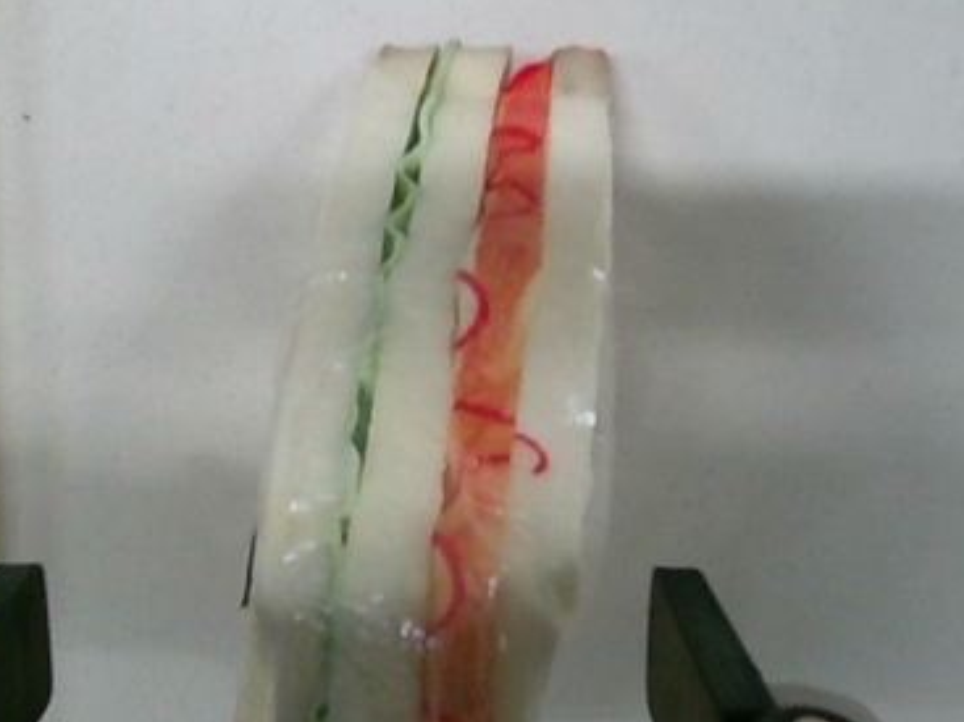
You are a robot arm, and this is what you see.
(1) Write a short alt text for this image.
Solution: A wrapped white-bread sandwich between two dark gripper fingers.
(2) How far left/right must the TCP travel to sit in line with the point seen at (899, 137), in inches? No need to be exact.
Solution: Right 4 in
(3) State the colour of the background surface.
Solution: Pale grey or off-white
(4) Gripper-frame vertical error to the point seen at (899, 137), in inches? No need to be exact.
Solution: Up 3 in
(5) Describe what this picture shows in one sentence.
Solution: A plastic-wrapped sandwich with layers of white bread, a thin green filling and an orange-red filling sits against a pale surface, with dark gripper fingers visible on either side.
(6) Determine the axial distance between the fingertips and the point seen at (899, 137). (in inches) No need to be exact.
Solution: About 2 in
